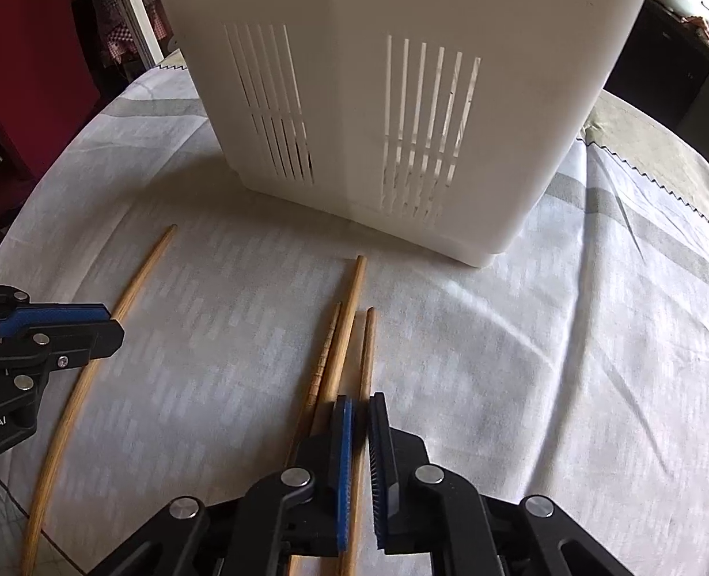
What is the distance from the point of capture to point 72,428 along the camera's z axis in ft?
0.399

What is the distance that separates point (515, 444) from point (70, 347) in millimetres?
179

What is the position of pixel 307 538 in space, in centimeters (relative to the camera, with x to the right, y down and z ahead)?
(-1.0, 5.3, 6.2)

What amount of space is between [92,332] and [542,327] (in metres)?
0.192

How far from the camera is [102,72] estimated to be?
4.061ft

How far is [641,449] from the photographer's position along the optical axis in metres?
0.110

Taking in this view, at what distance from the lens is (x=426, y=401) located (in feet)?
0.416

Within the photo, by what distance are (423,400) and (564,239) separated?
110 millimetres

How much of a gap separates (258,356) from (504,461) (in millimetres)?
106

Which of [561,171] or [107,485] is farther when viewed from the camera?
[561,171]

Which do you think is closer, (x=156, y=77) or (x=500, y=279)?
(x=500, y=279)

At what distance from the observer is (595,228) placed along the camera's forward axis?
0.161 meters

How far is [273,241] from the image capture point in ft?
0.526

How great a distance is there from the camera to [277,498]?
0.068 meters

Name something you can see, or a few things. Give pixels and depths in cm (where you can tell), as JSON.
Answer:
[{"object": "red chair", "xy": [29, 29]}, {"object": "white slotted utensil holder", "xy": [386, 86], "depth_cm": 8.8}]

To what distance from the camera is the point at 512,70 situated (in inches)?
2.61

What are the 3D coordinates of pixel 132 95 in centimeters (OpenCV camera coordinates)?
(-19.9, -18.2, 24.2)

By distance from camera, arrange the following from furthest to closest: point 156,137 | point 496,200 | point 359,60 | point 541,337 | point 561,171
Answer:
point 156,137 → point 561,171 → point 541,337 → point 496,200 → point 359,60
